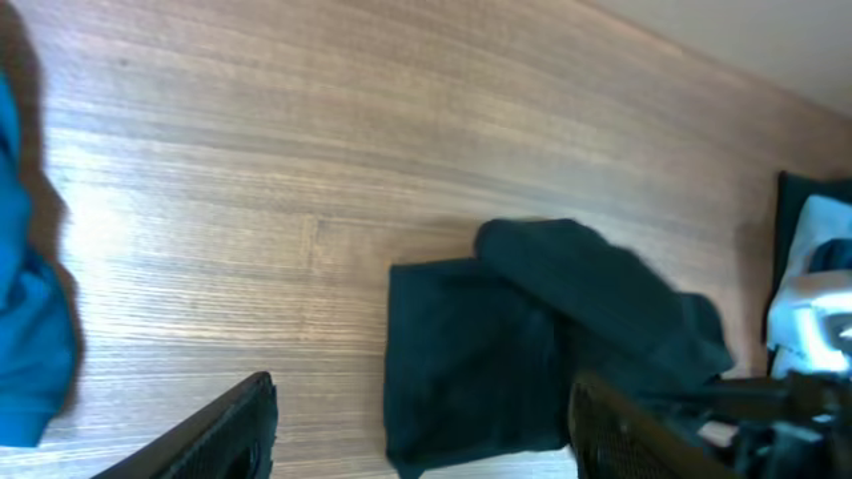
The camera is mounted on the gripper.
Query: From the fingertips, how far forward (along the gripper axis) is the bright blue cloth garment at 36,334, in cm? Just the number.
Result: 12.9
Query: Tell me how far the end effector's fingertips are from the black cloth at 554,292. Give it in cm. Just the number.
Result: 25.6
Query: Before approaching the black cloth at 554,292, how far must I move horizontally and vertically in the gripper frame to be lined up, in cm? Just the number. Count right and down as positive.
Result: 9.8, 11.0
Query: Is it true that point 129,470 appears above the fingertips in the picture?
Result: no
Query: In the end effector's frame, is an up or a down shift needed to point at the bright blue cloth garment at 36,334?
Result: down
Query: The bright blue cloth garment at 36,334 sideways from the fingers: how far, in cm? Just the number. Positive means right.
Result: -22.8
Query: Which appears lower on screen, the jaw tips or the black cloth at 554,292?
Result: the jaw tips
